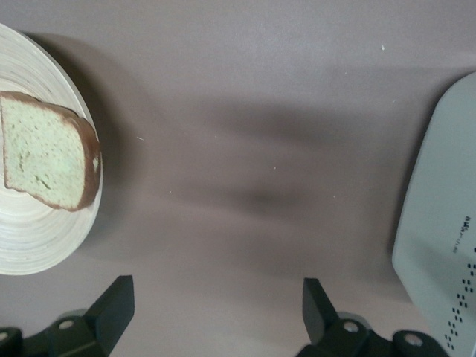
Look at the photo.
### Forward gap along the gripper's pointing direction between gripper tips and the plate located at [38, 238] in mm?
Close to 240 millimetres.

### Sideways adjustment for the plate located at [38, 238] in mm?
Close to 274 millimetres left.

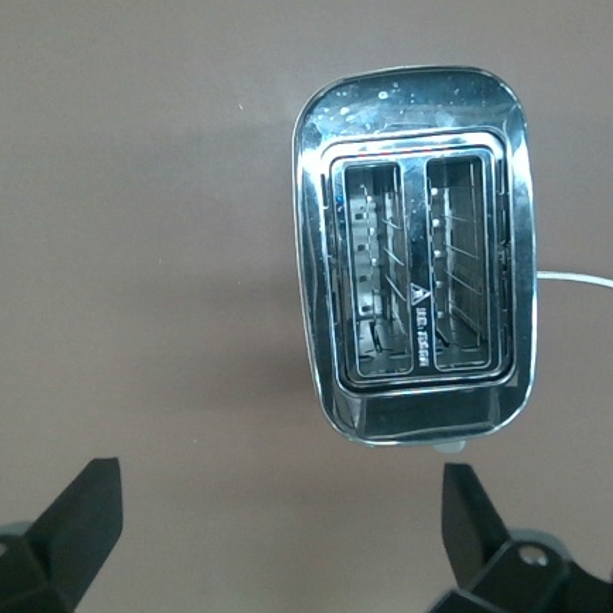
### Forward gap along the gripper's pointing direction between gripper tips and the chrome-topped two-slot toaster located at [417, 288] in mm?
Close to 199 millimetres.

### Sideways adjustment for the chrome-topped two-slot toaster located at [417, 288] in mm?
Close to 75 millimetres right.

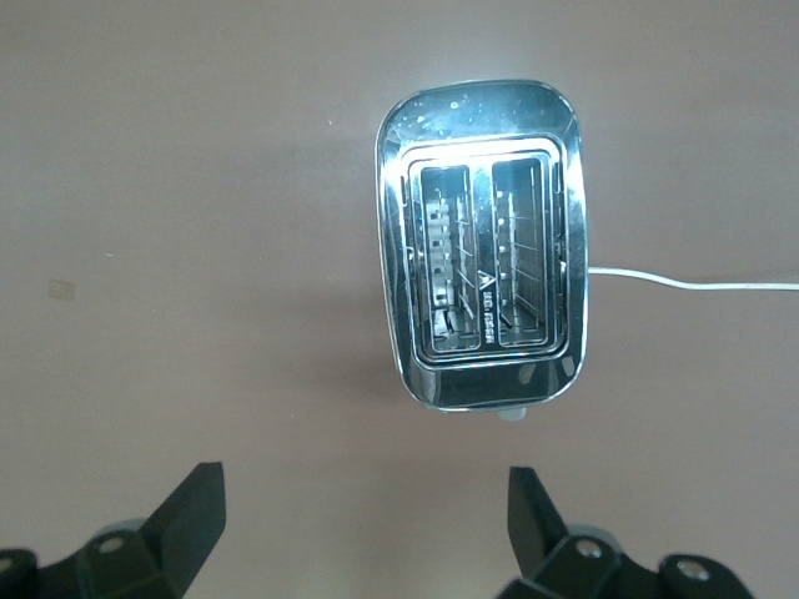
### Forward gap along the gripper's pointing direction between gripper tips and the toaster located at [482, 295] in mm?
Close to 212 millimetres.

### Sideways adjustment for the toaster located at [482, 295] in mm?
Close to 74 millimetres right.

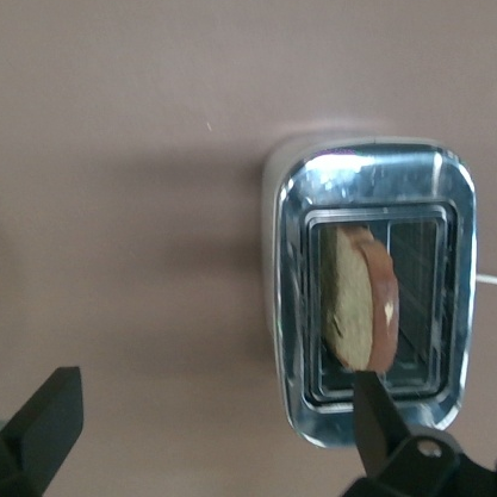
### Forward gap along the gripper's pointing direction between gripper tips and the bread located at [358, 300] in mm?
Close to 158 millimetres.

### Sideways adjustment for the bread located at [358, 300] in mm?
Close to 86 millimetres right.

